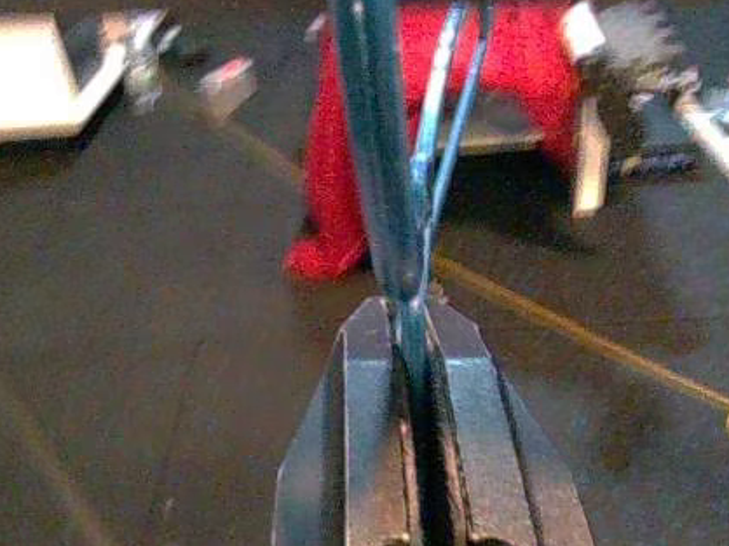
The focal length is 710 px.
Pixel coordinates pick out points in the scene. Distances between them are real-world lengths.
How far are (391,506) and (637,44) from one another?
1166mm

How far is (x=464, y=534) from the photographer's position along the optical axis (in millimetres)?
69

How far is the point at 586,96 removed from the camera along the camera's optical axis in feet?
3.449

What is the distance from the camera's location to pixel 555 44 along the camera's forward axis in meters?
1.108

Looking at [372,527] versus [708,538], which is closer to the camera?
[372,527]

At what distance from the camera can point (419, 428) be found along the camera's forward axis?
0.272ft

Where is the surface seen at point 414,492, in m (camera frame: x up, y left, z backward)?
(-0.021, -0.005, -0.071)

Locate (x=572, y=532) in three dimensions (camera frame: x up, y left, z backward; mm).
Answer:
(-26, -21, -73)

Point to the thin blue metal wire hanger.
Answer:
(375, 128)

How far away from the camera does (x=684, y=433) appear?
105.7 centimetres

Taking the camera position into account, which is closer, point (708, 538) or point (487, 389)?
point (487, 389)

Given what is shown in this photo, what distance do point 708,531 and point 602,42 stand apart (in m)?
0.690

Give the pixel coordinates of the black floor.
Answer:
[103,370]

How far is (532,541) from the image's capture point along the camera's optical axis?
0.230ft

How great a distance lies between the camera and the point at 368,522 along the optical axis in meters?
0.068

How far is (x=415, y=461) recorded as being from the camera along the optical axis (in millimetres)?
76
